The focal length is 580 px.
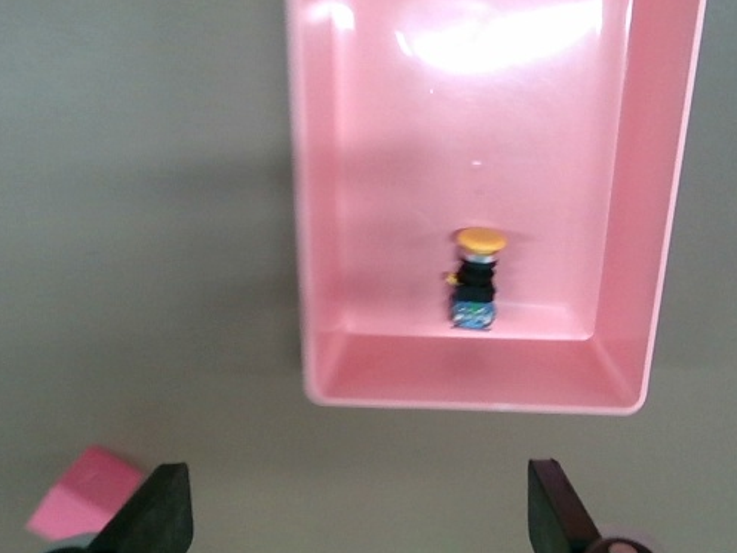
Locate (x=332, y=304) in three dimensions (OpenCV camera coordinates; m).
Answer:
(-0.029, 0.023, 0.482)

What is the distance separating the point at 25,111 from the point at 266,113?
20.1 cm

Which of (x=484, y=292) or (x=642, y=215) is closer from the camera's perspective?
(x=642, y=215)

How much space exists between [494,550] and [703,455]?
0.22 metres

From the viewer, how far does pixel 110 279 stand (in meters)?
0.52

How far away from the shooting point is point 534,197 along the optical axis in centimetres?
45.6

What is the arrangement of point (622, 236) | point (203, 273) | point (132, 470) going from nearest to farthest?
1. point (622, 236)
2. point (203, 273)
3. point (132, 470)

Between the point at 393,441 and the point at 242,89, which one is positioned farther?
the point at 393,441

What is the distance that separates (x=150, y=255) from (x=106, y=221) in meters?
0.05

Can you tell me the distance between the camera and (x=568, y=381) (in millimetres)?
441

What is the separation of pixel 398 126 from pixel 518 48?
108 mm

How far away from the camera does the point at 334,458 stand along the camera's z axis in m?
0.56

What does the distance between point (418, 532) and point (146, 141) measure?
45.1 centimetres

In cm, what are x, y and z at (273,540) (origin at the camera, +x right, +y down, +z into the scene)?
(-9.8, 27.4, 60.5)

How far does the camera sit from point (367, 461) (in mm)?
560

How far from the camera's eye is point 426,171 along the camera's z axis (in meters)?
0.46

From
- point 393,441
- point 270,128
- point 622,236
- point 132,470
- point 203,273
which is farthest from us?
point 132,470

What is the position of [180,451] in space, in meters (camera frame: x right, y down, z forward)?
(-0.185, 0.173, 0.579)

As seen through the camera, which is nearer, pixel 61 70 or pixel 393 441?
pixel 61 70

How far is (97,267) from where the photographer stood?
0.52 metres

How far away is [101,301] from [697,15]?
51.3 centimetres

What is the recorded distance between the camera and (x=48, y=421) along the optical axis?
0.58 metres

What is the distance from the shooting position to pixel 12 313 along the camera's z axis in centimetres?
54.5
